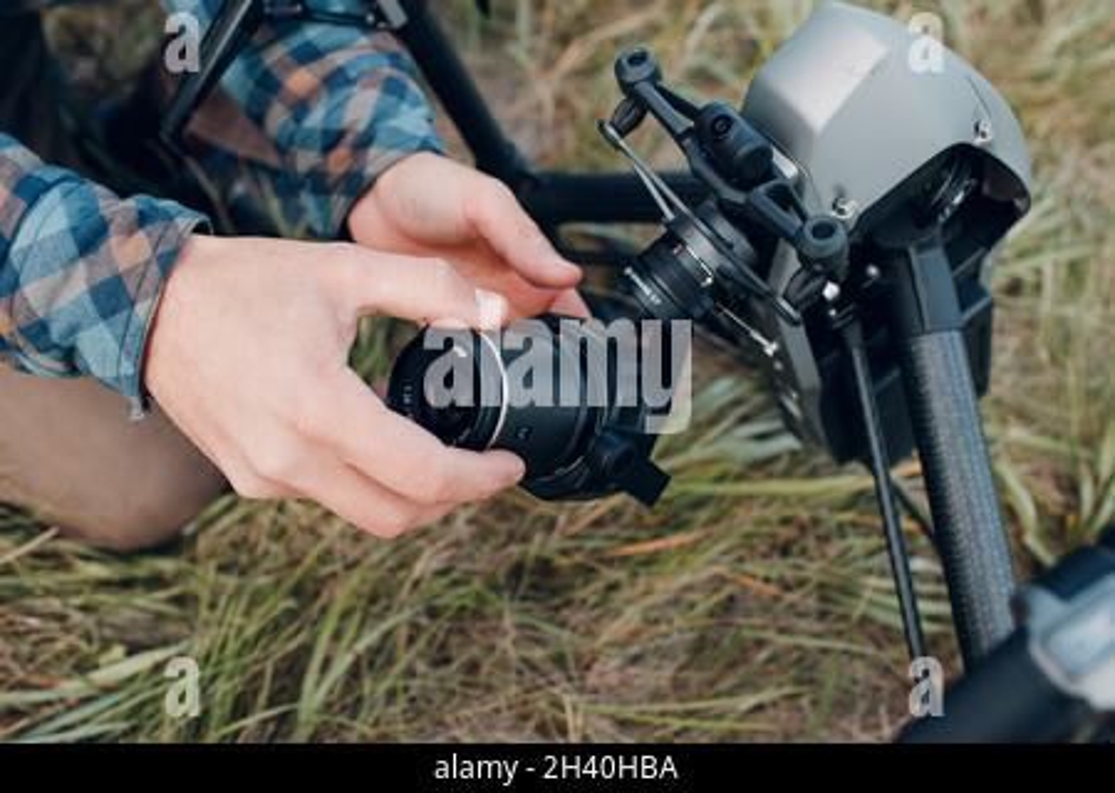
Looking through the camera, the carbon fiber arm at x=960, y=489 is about 92 centimeters away.
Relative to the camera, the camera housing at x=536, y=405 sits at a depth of 87 centimeters.
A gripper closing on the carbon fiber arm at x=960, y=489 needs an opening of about 3 centimeters.
